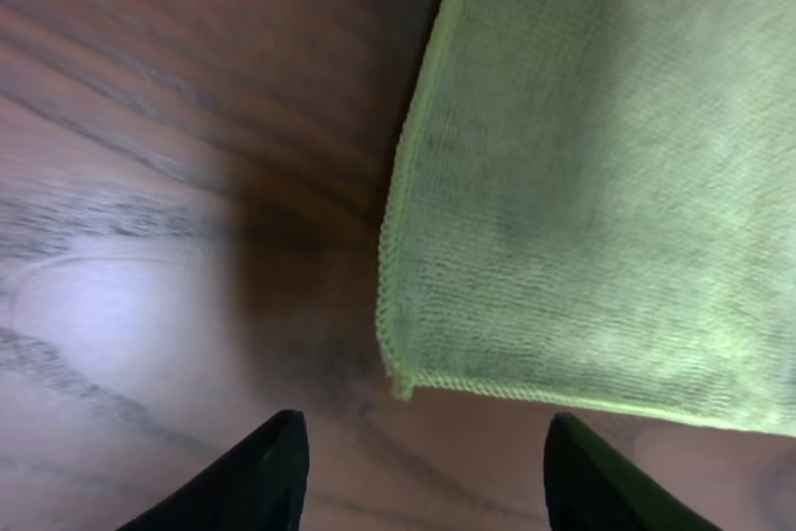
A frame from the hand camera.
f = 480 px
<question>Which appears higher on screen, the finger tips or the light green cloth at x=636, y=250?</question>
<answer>the light green cloth at x=636, y=250</answer>
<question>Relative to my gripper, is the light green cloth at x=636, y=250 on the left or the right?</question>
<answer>right</answer>
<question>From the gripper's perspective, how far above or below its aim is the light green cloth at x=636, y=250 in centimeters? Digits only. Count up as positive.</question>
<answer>1.1</answer>
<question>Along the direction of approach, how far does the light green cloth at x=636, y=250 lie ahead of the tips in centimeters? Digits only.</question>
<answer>6.7</answer>
